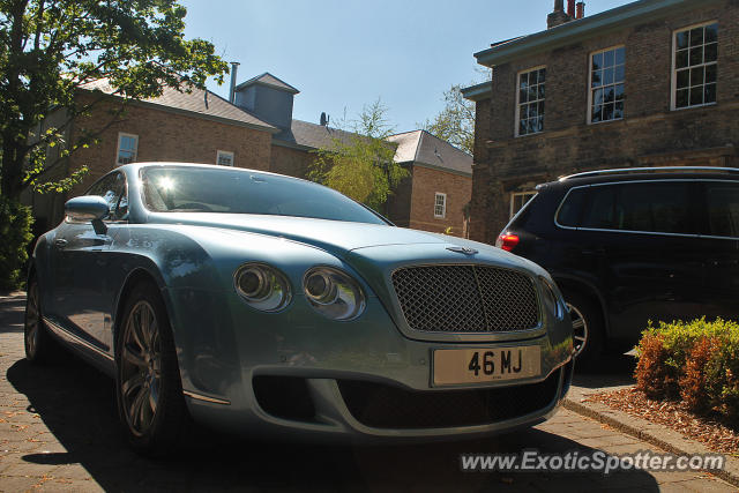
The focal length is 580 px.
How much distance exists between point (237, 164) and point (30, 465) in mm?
28827

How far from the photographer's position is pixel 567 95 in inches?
605

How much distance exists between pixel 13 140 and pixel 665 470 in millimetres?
17694

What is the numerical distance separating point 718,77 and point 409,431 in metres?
13.4

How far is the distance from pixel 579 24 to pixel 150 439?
1530 centimetres

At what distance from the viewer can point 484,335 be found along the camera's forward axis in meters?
2.48

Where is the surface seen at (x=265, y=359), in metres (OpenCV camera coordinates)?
(-0.39, 0.42, 2.19)

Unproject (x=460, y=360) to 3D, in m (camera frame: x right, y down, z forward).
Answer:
(0.37, 0.46, 2.37)

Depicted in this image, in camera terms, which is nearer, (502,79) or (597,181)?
(597,181)

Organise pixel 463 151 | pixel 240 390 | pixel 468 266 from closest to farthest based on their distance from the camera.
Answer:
pixel 240 390, pixel 468 266, pixel 463 151

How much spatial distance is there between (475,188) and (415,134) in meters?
20.4

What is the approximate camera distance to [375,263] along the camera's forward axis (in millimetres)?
2418

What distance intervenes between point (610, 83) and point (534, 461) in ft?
45.8

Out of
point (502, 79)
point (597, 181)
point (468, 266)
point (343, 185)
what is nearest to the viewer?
point (468, 266)

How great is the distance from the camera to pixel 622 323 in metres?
5.03

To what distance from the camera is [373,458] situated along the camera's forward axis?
282 cm

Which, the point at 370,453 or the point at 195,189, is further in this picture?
the point at 195,189

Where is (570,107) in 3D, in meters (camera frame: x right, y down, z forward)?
(5.26, -3.62, 15.26)

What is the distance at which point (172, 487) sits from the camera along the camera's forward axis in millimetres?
2350

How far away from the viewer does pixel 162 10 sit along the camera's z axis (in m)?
18.0

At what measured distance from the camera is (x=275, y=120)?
118ft

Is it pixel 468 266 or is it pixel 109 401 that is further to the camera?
pixel 109 401

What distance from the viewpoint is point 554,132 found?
15.5 meters
